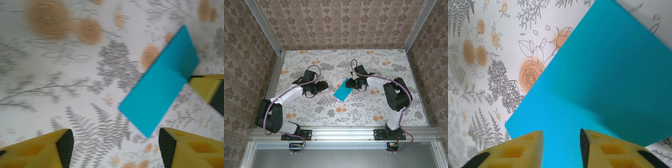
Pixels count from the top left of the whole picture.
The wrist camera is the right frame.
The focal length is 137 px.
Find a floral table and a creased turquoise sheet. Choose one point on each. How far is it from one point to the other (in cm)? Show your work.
Floral table: pixel (493, 52), depth ≈ 18.0 cm
Creased turquoise sheet: pixel (605, 80), depth ≈ 10.2 cm
Offset across the image ≈ 12.9 cm
Depth offset = 18.0 − 10.2 = 7.8 cm
Total distance = √(offset across the image² + depth offset²) = √(12.9² + 7.8²) = 15.1 cm
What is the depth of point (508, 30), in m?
0.16
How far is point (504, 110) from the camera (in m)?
0.18
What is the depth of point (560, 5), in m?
0.12
